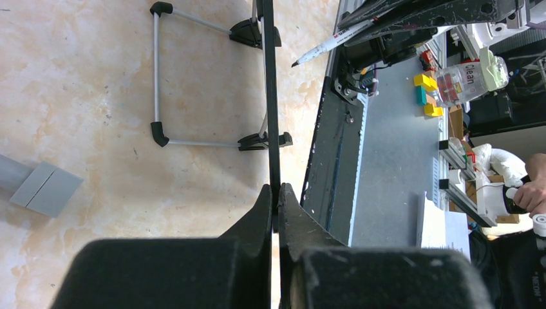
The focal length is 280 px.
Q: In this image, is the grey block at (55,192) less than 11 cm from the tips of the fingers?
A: No
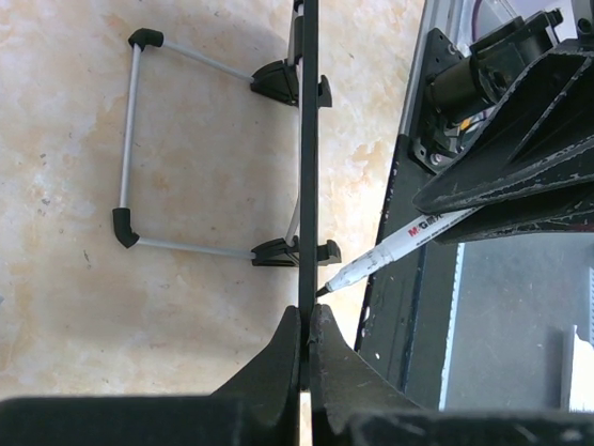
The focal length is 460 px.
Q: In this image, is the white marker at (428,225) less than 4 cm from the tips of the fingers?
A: No
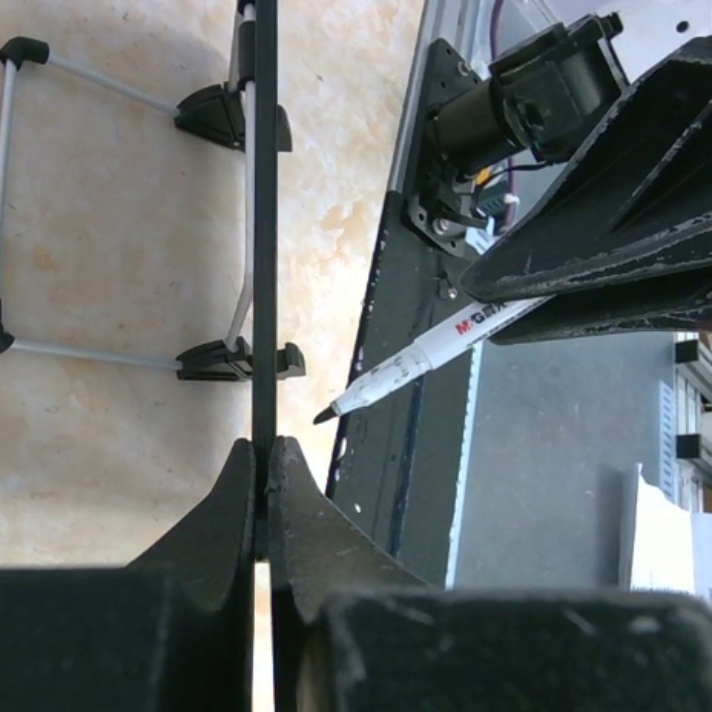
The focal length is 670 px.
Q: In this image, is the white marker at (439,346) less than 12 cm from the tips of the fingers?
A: Yes
